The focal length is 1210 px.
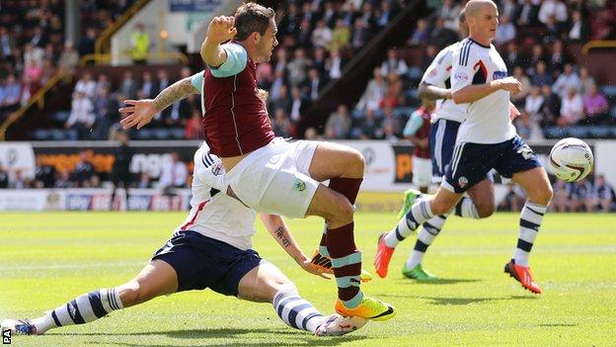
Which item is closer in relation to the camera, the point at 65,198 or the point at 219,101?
the point at 219,101

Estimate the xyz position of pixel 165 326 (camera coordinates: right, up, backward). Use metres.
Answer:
(-0.97, -1.04, -8.23)

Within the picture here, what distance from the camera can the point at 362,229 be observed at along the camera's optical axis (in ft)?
65.6

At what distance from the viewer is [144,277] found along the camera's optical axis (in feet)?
24.5

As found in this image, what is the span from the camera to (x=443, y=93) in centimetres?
1054

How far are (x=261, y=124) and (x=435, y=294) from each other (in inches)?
141

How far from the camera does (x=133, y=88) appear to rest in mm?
34062

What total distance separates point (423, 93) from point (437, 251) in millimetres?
4880

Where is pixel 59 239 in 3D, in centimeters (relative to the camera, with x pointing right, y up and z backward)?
(-368, -98, -1797)

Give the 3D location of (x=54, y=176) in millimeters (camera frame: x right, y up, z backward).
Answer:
(-6607, -77, -31656)

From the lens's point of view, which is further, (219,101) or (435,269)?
(435,269)

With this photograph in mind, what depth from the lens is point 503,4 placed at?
29422mm

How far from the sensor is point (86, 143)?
3200cm

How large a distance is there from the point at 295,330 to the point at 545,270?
5.18 metres

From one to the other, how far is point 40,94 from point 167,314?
29.3 metres

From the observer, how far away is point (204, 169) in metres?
7.89

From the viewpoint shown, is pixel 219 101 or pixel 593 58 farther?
pixel 593 58

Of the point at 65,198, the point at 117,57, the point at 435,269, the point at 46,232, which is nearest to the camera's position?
the point at 435,269

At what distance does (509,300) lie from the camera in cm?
980

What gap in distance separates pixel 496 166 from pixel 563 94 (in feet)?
54.8

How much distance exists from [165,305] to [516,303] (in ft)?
9.11

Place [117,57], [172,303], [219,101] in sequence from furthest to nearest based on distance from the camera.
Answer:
[117,57]
[172,303]
[219,101]

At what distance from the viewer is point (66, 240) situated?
17.7 m
